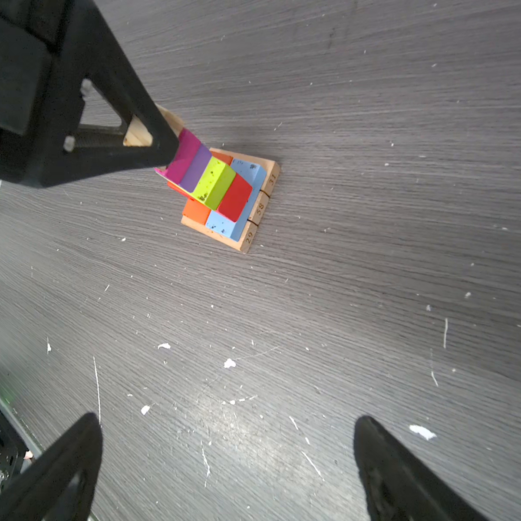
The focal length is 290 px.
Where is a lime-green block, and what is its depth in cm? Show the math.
Location: (217, 178)
Edge pixels: (202, 203), (225, 163)
Apparent size = sqrt((225 - 202)^2 + (203 - 163)^2) = 46 px
Actual size: about 2.9 cm
Distance = focal length * actual size / apparent size = 290 * 2.9 / 46 = 18.3 cm
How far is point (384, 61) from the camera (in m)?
0.227
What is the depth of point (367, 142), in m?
0.222
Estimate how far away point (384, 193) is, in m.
0.209
